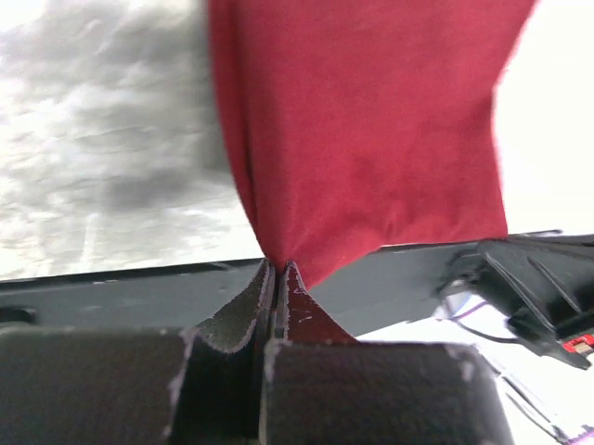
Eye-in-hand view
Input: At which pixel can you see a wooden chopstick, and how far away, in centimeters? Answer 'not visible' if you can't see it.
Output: not visible
